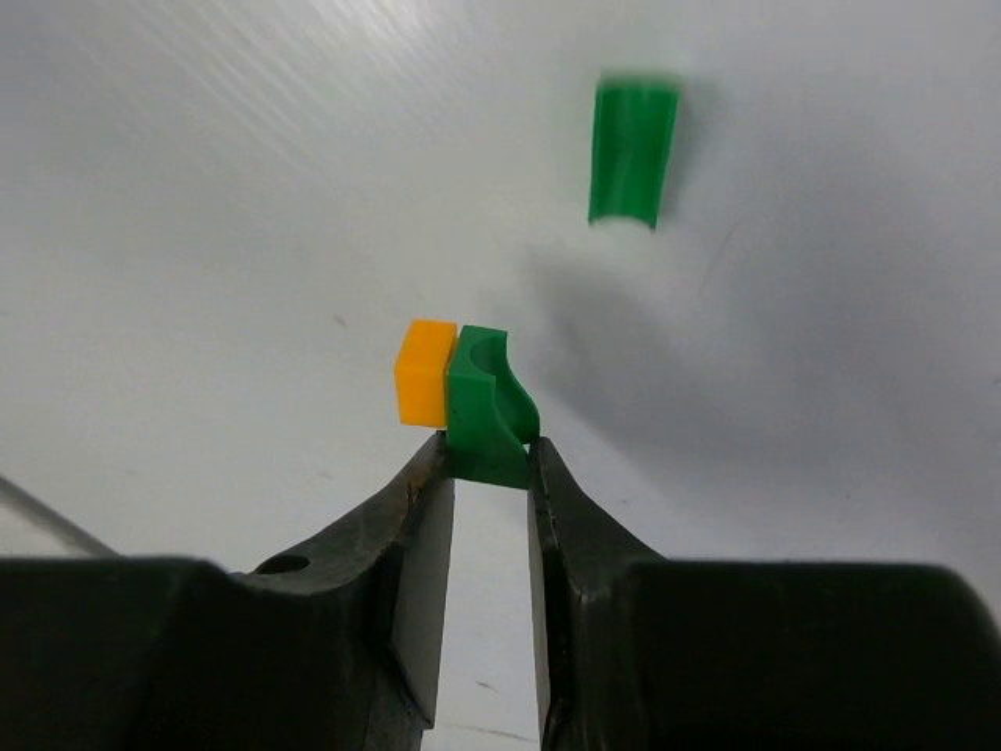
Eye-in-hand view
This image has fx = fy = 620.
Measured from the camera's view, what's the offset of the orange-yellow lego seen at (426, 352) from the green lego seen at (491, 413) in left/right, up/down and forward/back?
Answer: 0.5 in left, 0.5 in up, 0.1 in back
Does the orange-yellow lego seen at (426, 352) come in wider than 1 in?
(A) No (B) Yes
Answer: (A)
